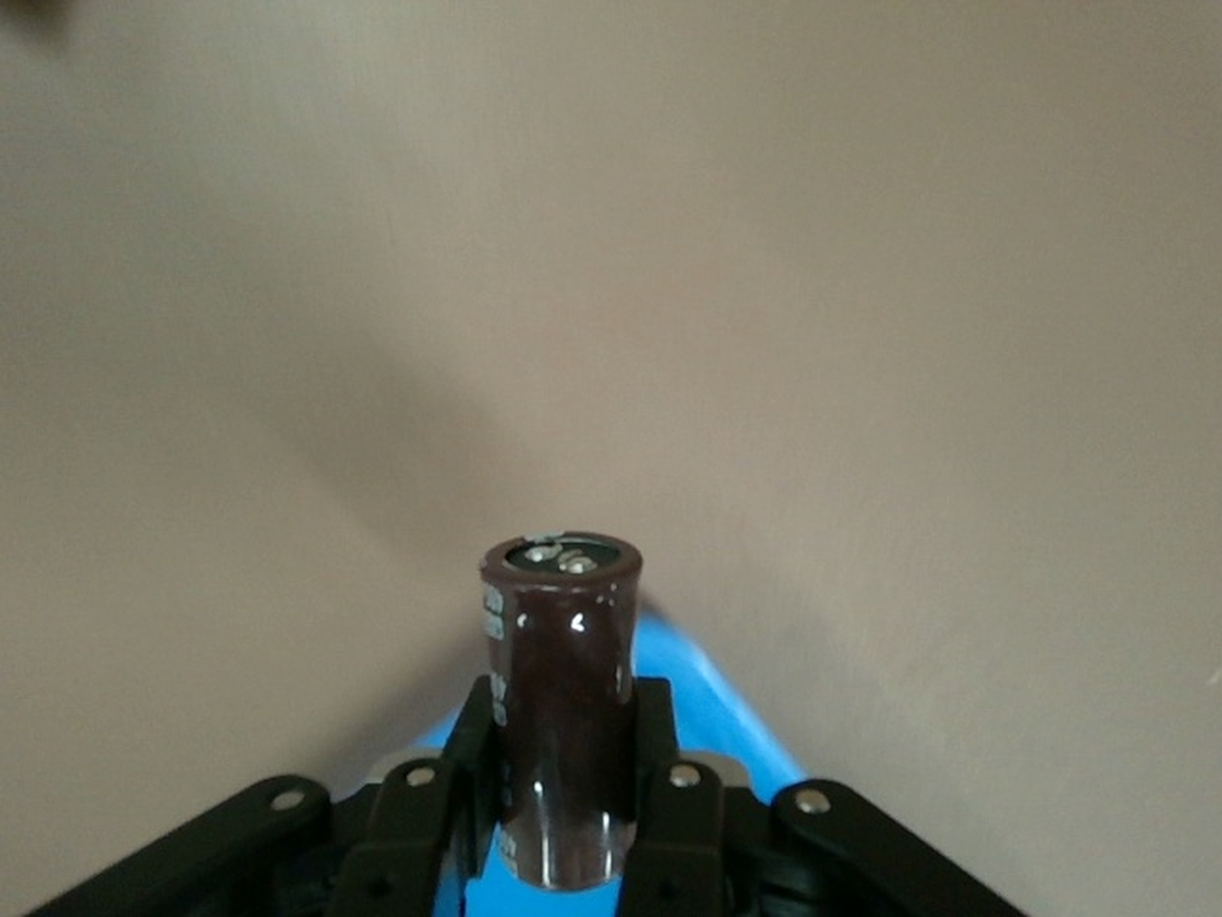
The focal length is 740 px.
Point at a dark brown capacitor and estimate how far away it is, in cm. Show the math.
Pixel: (562, 650)
Edge pixels: (495, 710), (634, 710)
Size in pixels = 634 - 495 = 139 px
Actual size ≈ 2.5 cm
Depth = focal length * actual size / size in pixels = 740 * 2.5 / 139 = 13.3 cm
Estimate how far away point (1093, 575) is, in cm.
28.1
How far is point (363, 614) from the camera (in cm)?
26.2
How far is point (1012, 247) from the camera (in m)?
0.26
